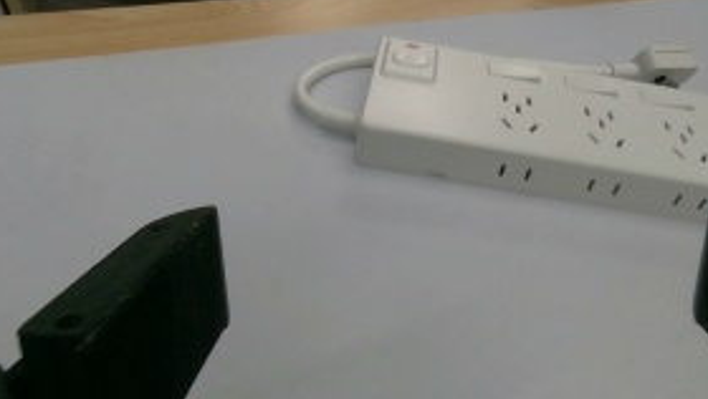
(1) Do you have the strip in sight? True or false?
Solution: True
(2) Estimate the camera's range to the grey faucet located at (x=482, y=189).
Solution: I can't find the grey faucet in this picture.
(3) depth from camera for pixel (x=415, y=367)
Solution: Roughly 19.4cm.
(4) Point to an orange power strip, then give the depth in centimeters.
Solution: No orange power strip in view, so I can't say.
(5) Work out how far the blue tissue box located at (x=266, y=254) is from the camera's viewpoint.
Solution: There isn't a blue tissue box in this view.
